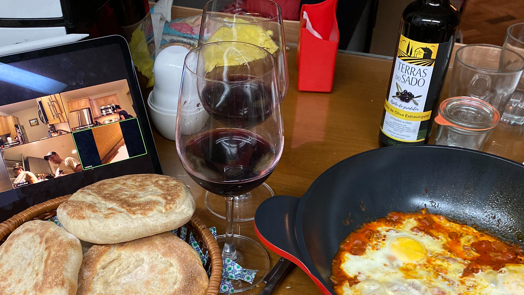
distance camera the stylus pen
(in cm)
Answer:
61.6 cm
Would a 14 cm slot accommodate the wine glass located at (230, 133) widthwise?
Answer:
yes
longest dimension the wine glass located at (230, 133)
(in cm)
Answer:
22.4 cm
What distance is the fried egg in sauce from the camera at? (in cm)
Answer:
60.1 cm
